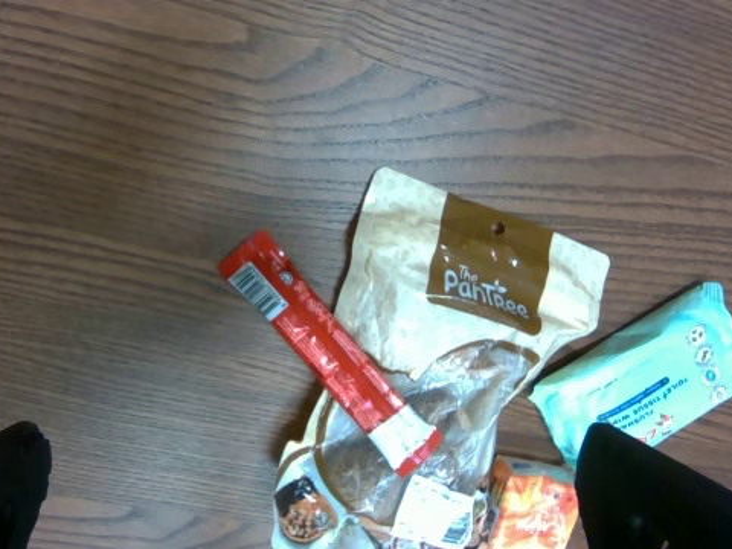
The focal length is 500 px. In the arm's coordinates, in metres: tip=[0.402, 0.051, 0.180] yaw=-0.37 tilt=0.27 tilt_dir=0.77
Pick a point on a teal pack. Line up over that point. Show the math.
Teal pack: at (667, 368)
Where the gripper would land: (266, 268)
Gap right in the image ≈ 0.238 m
Gap up in the image ≈ -0.059 m
Image right, in the arm's axes = (cos(yaw), sin(yaw)) = (cos(-0.37), sin(-0.37)) = (0.932, -0.362)
Image up, in the arm's axes = (-sin(yaw), cos(yaw)) = (0.362, 0.932)
Move = gap right * image right + gap up * image up = 0.238 * (0.932, -0.362) + (-0.059) * (0.362, 0.932) = (0.200, -0.141) m
Goal = tip + move = (0.402, 0.051) + (0.200, -0.141) = (0.602, -0.090) m
Distance to move = sqrt(0.200^2 + (-0.141)^2) = 0.245 m
Lined up before moving (within 0.02 m)? 0.245 >= 0.02, so no
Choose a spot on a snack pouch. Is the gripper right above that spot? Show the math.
Snack pouch: at (471, 290)
Where the gripper would land: (266, 268)
Gap right in the image ≈ 0.109 m
Gap up in the image ≈ -0.008 m
Image right, in the arm's axes = (cos(yaw), sin(yaw)) = (cos(-0.37), sin(-0.37)) = (0.932, -0.362)
Image up, in the arm's axes = (-sin(yaw), cos(yaw)) = (0.362, 0.932)
Move = gap right * image right + gap up * image up = 0.109 * (0.932, -0.362) + (-0.008) * (0.362, 0.932) = (0.099, -0.047) m
Goal = tip + move = (0.402, 0.051) + (0.099, -0.047) = (0.501, 0.004) m
Distance to move = sqrt(0.099^2 + (-0.047)^2) = 0.110 m
Lined up (within 0.02 m)? 0.110 >= 0.02, so no
